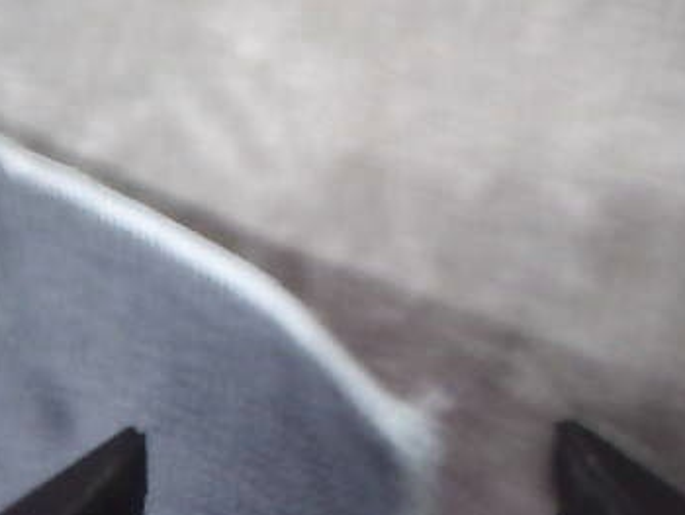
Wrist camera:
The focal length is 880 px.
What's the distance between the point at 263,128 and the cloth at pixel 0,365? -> approximately 3.1 in
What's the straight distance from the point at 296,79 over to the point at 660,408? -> approximately 3.4 in
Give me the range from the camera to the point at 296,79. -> approximately 6.4 in
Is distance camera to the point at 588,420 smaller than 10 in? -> yes
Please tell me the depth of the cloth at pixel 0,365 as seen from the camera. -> approximately 7.4 in
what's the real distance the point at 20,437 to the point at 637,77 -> approximately 5.3 in
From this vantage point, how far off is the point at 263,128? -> approximately 6.5 in
